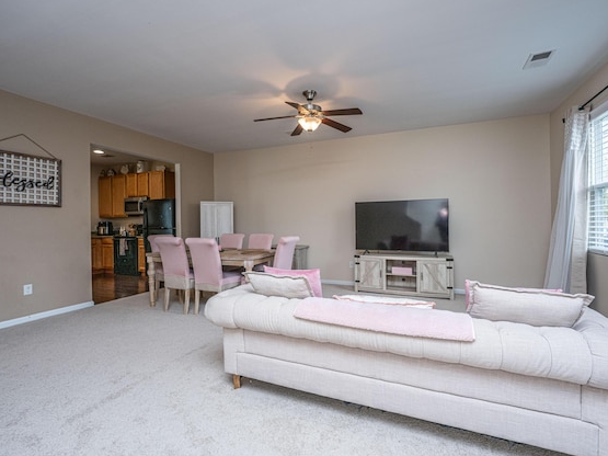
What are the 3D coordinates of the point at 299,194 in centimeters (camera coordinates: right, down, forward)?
(-7, -64, 564)

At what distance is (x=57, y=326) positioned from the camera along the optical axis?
337 centimetres

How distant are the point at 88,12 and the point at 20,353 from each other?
2.81 meters

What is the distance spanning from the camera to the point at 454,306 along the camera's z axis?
3836 millimetres

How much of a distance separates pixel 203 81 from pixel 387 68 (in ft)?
6.14

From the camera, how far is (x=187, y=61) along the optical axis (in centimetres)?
273

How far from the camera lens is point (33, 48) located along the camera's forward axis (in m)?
2.56

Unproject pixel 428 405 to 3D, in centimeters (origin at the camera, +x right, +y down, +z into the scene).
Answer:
(63, 89, 147)

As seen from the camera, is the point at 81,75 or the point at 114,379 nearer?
the point at 114,379

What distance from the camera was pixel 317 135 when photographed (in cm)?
510

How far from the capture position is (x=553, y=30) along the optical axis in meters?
2.22

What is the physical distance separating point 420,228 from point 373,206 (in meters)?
0.81

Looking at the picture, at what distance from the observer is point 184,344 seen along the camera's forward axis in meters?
2.79

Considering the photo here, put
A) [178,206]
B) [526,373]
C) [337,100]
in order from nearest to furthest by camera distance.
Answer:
[526,373] < [337,100] < [178,206]

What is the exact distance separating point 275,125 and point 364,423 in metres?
3.95

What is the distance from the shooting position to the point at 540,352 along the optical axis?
3.96 feet

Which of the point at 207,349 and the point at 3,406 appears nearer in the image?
the point at 3,406

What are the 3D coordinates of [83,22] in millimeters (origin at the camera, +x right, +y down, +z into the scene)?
(-1599, -1496, 2209)

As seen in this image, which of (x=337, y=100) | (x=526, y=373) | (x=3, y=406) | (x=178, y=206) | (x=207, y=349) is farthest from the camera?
(x=178, y=206)

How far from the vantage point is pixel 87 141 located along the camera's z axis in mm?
4148

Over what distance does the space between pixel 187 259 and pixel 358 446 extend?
3037 millimetres

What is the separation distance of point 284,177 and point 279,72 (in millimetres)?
2923

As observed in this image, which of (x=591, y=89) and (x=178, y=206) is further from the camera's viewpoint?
(x=178, y=206)
